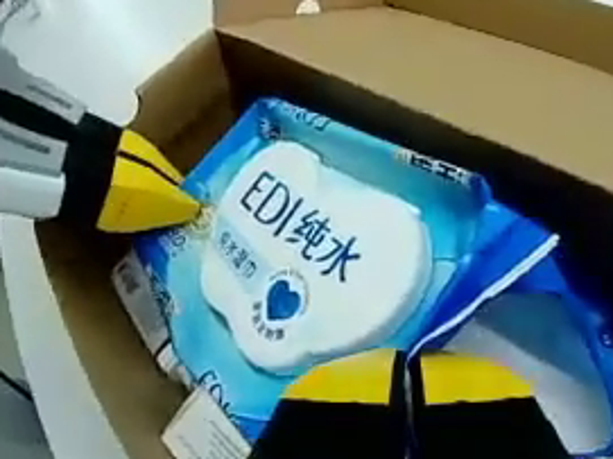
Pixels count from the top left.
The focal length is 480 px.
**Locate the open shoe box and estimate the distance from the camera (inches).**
(x=586, y=116), 6.5 inches

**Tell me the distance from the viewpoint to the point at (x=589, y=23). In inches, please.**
around 8.7 inches

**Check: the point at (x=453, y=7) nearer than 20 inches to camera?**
yes

